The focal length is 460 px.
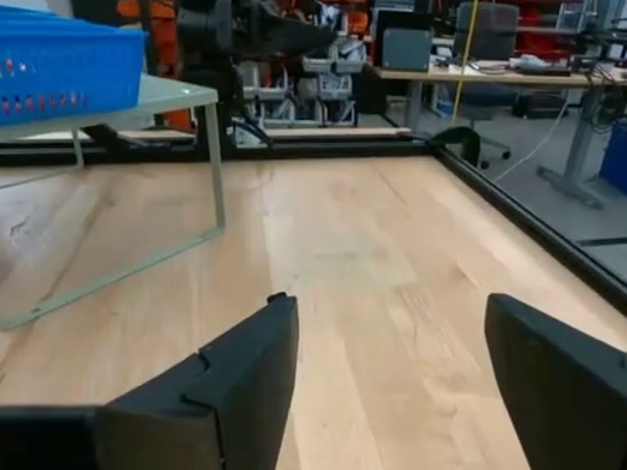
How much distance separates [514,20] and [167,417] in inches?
152.69

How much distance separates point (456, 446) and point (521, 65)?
2718mm

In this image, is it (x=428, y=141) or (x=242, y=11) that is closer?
(x=242, y=11)

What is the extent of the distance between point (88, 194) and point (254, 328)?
1.946ft

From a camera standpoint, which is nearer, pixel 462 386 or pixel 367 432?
pixel 367 432

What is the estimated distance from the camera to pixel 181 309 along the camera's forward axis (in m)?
0.39

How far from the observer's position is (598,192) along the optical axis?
2929mm

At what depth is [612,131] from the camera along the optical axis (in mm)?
2966

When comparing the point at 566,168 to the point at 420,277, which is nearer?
the point at 420,277

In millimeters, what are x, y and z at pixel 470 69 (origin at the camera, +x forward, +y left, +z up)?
(2336, -831, 870)

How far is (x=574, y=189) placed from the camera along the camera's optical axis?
9.337 ft

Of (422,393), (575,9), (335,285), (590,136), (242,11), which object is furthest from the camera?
(575,9)

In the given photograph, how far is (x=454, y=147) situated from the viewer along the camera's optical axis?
77.7 cm

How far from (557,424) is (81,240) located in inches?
19.91

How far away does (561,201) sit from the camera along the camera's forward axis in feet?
9.16

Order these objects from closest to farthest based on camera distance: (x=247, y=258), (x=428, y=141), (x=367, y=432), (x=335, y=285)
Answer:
(x=367, y=432) < (x=335, y=285) < (x=247, y=258) < (x=428, y=141)

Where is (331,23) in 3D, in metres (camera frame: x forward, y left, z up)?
(2.135, -0.086, 0.997)

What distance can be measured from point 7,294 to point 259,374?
41.5 centimetres

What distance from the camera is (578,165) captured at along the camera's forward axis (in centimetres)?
290.4

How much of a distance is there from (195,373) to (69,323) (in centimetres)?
35.1

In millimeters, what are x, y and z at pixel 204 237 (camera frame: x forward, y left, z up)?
(499, 116, -3)

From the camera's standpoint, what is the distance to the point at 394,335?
361mm

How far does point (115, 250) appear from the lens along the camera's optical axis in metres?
0.47
